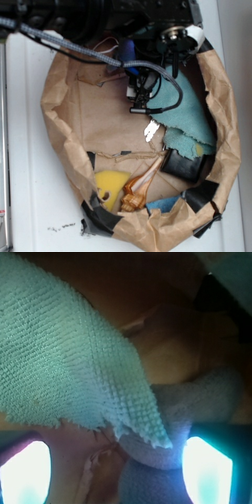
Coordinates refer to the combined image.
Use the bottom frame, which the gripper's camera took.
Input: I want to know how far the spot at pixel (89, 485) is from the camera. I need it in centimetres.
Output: 9
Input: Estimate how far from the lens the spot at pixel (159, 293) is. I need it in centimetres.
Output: 9
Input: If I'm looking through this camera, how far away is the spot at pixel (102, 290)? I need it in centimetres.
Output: 9
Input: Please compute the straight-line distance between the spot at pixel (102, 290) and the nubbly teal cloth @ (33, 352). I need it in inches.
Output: 2
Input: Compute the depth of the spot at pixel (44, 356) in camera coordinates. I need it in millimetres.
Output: 71
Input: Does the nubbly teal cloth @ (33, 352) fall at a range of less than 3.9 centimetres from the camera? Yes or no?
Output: no
